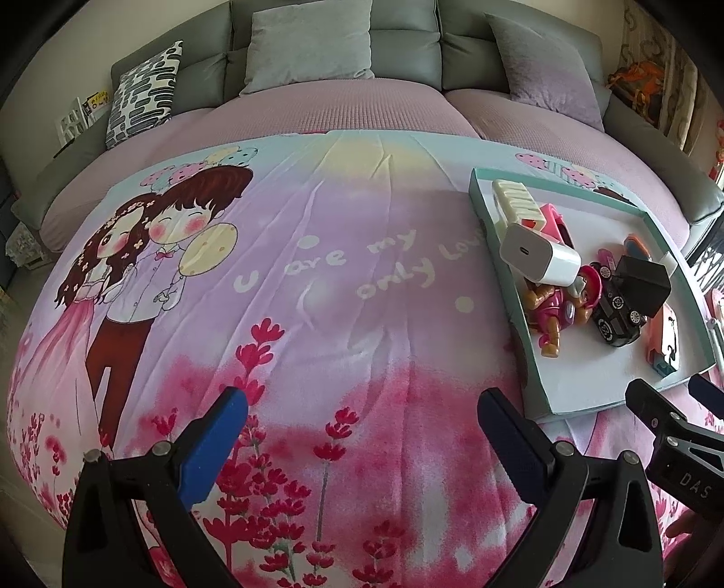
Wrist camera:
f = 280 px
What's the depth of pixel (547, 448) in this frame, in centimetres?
6.3
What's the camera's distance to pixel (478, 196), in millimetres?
215
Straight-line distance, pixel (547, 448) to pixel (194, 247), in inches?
11.5
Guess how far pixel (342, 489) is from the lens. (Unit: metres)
0.125
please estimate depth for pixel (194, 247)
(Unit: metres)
0.230
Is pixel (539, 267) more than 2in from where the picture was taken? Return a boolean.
True
